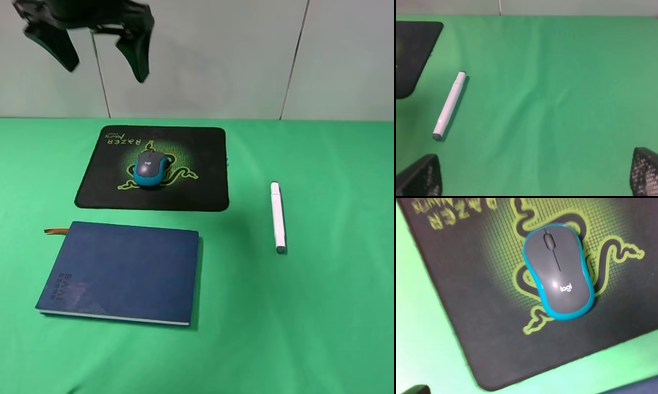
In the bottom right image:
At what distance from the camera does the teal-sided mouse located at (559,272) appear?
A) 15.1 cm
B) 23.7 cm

B) 23.7 cm

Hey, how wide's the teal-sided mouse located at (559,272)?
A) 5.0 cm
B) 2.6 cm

A) 5.0 cm

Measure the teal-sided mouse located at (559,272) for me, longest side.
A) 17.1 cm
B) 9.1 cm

B) 9.1 cm

